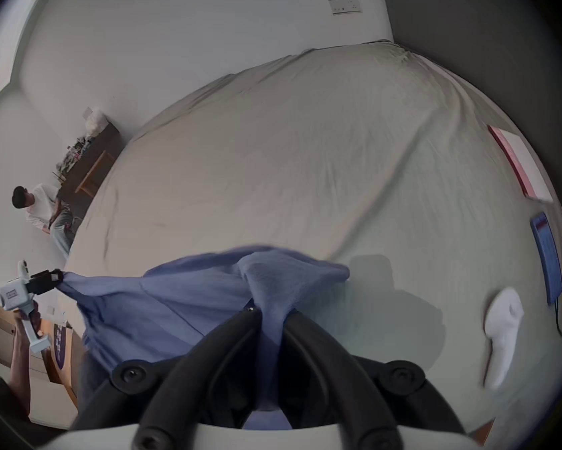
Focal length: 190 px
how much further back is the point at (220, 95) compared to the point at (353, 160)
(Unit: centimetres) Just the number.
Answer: 42.5
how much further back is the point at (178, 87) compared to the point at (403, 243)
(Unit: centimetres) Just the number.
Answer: 73.6
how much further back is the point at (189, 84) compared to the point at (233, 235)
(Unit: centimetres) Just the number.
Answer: 64.1
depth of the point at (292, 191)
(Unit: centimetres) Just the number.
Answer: 31.1
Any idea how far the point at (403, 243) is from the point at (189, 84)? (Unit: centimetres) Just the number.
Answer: 143.2
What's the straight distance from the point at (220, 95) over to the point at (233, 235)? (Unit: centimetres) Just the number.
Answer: 77.7
